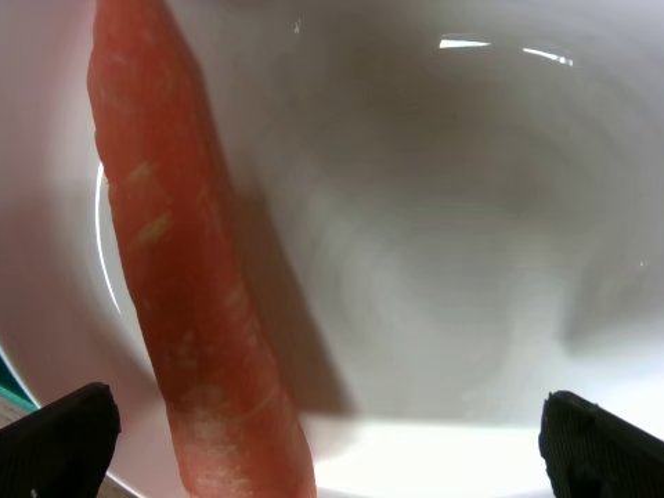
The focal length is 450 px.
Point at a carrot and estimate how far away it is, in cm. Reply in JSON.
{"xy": [238, 436], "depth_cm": 9.4}
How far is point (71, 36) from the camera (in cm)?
7.5
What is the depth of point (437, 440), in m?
0.129
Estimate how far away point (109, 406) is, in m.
0.094
